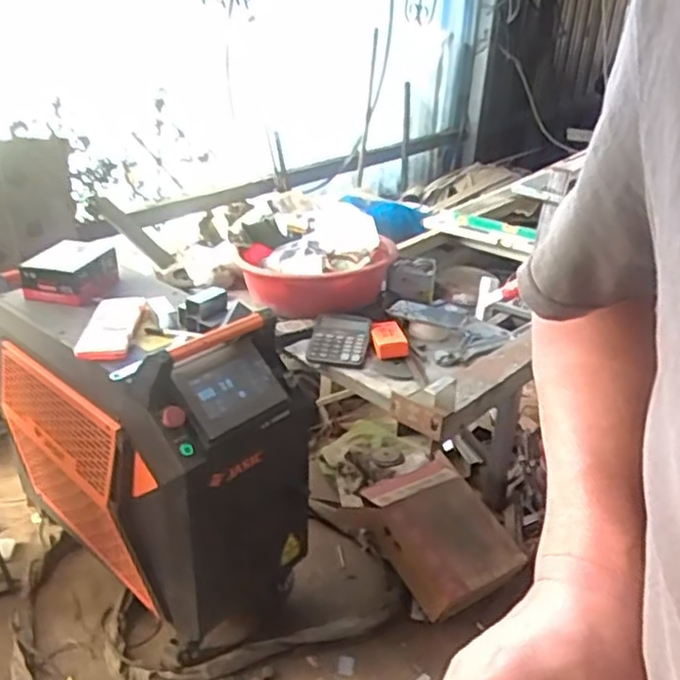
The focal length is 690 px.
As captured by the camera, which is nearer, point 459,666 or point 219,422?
point 459,666

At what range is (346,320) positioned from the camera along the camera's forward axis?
1444 mm

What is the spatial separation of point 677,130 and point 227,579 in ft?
4.552

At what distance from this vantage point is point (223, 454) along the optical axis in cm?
130.0

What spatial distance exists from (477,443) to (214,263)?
3.081ft

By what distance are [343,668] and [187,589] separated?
1.248 feet

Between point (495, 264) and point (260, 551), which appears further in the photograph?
point (495, 264)

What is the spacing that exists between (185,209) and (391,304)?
1.246 m

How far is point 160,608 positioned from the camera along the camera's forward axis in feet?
4.706

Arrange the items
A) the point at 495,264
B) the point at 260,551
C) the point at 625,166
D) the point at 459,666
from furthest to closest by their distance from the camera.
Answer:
1. the point at 495,264
2. the point at 260,551
3. the point at 459,666
4. the point at 625,166

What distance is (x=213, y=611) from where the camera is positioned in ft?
4.744

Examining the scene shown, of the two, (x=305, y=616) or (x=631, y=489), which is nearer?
(x=631, y=489)

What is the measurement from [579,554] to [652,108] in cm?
20.4

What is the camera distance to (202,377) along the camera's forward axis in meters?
1.291

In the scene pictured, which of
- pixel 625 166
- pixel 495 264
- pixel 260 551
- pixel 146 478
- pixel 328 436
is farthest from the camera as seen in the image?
pixel 495 264

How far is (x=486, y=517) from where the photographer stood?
175.5 centimetres

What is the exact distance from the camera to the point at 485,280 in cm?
190.4

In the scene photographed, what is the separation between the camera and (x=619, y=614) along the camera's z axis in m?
0.307

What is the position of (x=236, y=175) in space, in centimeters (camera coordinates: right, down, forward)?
(-40.5, -64.4, 270.7)

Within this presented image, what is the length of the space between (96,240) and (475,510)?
1431 millimetres

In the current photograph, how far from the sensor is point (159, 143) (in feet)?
7.530

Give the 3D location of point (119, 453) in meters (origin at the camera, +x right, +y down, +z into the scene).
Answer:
(-0.414, 0.213, 1.300)

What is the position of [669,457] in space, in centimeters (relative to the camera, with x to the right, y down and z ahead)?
(11.9, 4.2, 25.0)
